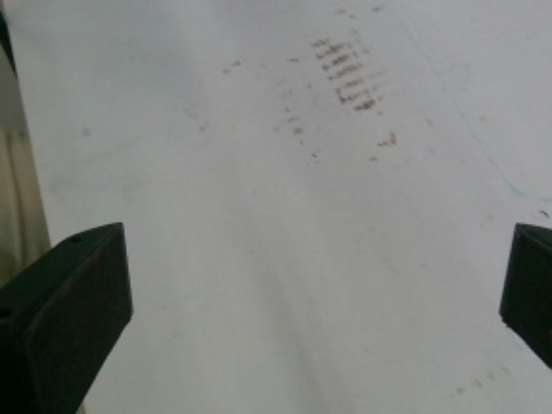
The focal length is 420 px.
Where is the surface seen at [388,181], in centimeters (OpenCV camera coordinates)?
(7.8, -1.8, 28.9)

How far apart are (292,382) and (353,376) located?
0.036 metres

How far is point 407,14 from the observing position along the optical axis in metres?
0.345

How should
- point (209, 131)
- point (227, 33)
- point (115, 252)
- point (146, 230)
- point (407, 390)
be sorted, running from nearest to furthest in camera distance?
point (115, 252) → point (407, 390) → point (146, 230) → point (209, 131) → point (227, 33)

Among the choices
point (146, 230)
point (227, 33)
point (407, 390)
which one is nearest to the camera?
point (407, 390)

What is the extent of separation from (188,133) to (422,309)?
199 millimetres

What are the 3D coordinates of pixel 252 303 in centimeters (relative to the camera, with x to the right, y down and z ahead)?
(-1.5, 6.0, 25.8)

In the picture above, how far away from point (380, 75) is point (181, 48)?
15.7cm

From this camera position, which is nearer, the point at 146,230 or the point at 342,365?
the point at 342,365

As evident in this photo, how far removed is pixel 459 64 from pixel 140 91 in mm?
247

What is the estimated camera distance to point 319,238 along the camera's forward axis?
0.899 feet

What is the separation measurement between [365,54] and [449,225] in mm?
149

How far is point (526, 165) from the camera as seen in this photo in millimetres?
294

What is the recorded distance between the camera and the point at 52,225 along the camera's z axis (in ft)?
0.912

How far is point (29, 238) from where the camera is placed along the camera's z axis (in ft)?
1.475

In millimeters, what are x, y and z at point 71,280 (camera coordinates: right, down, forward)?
(-35, 13, 70)

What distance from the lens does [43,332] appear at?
62 mm

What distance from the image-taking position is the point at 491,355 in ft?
0.807

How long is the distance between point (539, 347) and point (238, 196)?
0.719 feet

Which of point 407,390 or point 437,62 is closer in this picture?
point 407,390

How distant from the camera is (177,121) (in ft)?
1.006

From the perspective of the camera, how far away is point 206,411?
0.772 feet

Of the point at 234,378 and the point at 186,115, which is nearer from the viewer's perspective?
the point at 234,378
